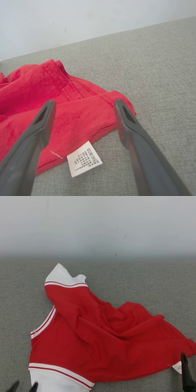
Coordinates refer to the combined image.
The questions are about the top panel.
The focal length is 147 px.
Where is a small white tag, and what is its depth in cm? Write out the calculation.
Location: (83, 158)
Edge pixels: (68, 165), (96, 152)
Apparent size = √((96 - 68)² + (165 - 152)²) = 31 px
Actual size ≈ 2.9 cm
Distance = focal length × actual size / apparent size = 147 × 2.9 / 31 = 13.8 cm
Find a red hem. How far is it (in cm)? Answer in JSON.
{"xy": [90, 116], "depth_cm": 16.5}
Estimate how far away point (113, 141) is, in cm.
15.3
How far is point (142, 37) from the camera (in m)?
0.323
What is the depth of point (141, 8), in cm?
50.7
